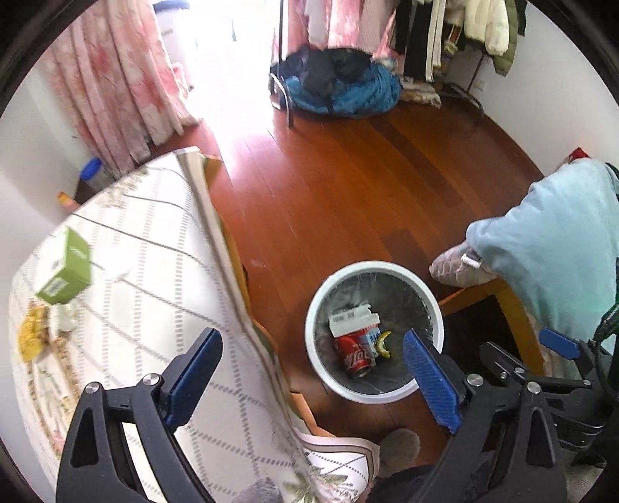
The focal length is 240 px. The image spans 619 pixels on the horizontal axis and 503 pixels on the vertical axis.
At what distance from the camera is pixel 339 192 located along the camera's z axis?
0.831 m

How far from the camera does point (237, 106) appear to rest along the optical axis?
1.076 m

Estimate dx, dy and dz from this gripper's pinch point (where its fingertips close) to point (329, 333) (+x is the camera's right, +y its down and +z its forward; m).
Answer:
(0.043, 0.136, 0.421)

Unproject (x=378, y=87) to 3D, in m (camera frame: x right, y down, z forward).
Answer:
(0.317, -0.828, 0.871)

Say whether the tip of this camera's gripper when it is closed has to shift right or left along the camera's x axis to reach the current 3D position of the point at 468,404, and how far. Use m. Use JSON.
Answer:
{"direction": "right", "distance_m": 0.052}

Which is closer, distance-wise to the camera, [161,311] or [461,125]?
[161,311]

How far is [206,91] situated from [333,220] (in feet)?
4.481

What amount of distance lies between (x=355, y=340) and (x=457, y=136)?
1306mm

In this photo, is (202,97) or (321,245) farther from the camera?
(202,97)

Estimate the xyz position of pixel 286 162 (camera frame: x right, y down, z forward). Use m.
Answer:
(-0.099, -0.398, 0.886)

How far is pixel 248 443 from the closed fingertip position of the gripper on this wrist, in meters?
0.146

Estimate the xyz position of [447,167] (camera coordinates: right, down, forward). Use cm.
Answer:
(64.9, -45.1, 93.5)

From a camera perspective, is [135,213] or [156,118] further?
[156,118]

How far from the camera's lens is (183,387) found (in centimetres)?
6.8

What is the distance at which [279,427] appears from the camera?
19.3cm

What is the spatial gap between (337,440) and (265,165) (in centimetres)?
91.5

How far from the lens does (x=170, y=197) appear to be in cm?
27.0

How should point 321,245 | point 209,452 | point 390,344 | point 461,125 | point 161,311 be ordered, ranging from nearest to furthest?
point 209,452 < point 161,311 < point 390,344 < point 321,245 < point 461,125

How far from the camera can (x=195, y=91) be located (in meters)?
1.213

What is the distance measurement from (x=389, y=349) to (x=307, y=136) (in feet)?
2.990

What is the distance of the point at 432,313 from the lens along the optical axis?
397 mm

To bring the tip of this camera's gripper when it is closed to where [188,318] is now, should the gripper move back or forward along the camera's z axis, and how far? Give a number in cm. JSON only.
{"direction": "forward", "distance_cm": 7.9}

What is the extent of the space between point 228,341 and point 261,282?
0.482 metres

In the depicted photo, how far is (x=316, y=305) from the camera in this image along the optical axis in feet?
1.282

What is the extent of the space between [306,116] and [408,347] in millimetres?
1203

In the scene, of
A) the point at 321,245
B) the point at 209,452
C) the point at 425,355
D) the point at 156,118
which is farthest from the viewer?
the point at 156,118

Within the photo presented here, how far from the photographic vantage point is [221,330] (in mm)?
214
